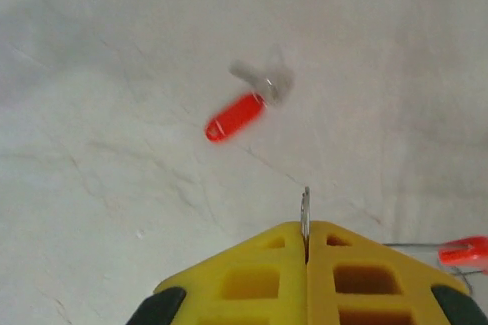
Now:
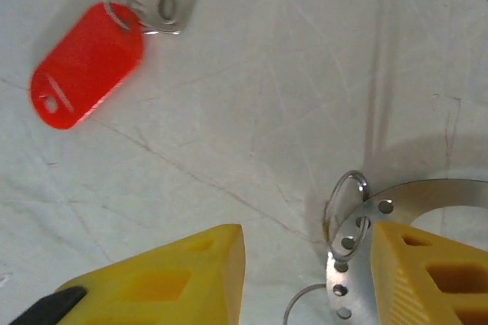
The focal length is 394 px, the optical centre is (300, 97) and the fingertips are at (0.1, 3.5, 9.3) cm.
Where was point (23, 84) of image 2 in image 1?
[202, 127]
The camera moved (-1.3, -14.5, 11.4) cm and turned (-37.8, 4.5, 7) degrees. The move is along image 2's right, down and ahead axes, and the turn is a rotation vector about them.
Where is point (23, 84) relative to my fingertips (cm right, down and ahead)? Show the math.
Same point in image 1: (202, 127)
Lens distortion: small
With the camera's turn undone = (202, 127) rotated by (37.8, -4.5, -7) degrees = (133, -147)
Disparity in y = -147 - 84 = -231 px
Pixels from centre = -147 - 97 = -244 px
Depth = (focal length · move down - pixels from centre · move ahead) / disparity = (394 · (-14.5) - (-244) · 11.4) / (-231) = (-5713 - (-2781.6)) / (-231) = -2931.4 / (-231) = 12.7 cm
Right of the camera = (x - centre x) · depth / focal length = (23 - 300) · 12.7 / 394 = -8.9 cm
Down from the camera = (y - centre y) · depth / focal length = (84 - 97) · 12.7 / 394 = -0.4 cm
Offset = (right, down, depth) - fingertips = (-8.9, -0.4, 12.7) - (0.1, 3.5, 9.3) = (-9.0, -3.9, 3.4) cm
Between the fingers? no
